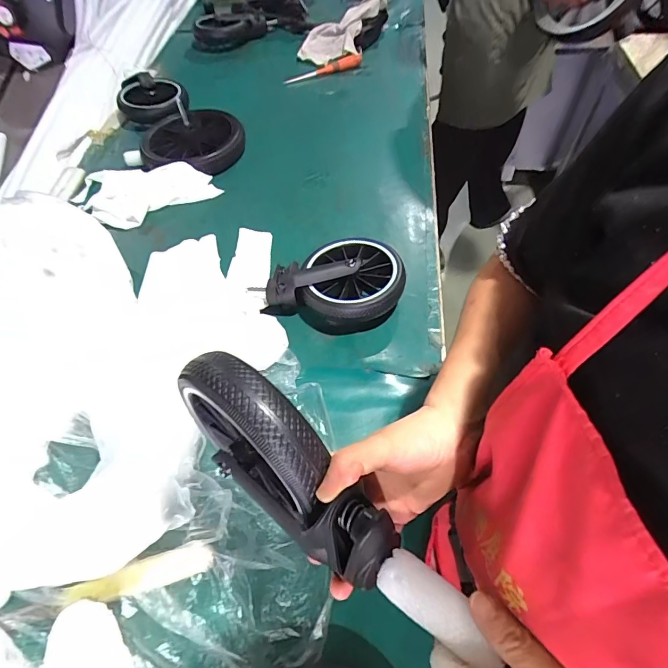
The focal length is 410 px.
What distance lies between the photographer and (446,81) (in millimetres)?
1074

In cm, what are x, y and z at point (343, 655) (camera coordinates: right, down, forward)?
(1.0, 32.3, 41.3)

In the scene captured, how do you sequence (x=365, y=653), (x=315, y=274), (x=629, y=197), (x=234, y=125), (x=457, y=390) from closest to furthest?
1. (x=629, y=197)
2. (x=457, y=390)
3. (x=365, y=653)
4. (x=315, y=274)
5. (x=234, y=125)

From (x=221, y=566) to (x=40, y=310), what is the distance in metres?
0.492

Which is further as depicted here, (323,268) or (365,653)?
(323,268)

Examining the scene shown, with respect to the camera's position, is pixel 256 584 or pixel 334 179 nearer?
pixel 256 584

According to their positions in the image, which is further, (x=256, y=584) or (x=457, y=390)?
(x=256, y=584)

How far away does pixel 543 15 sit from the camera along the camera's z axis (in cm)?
83.6

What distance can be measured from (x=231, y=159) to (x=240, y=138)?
0.056 metres

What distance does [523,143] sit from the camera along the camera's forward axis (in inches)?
60.57

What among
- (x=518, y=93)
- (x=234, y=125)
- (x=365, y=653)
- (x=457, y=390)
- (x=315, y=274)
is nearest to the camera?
(x=457, y=390)

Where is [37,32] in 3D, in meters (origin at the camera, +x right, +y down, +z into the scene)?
(-0.913, -0.927, 1.267)

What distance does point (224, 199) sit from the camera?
2.673 feet

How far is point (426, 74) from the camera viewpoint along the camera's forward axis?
3.472ft

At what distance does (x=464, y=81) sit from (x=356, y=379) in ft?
2.893

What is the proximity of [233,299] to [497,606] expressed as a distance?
0.538m

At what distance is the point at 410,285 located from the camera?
0.678 m

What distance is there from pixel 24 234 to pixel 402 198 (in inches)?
25.57

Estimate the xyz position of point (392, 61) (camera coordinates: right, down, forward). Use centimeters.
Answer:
(15.0, -70.3, 106.1)

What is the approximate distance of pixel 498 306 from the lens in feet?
1.190

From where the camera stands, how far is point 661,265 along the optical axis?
0.560 feet

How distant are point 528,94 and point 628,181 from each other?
1.187 m

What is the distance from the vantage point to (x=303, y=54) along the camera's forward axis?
1.063 metres
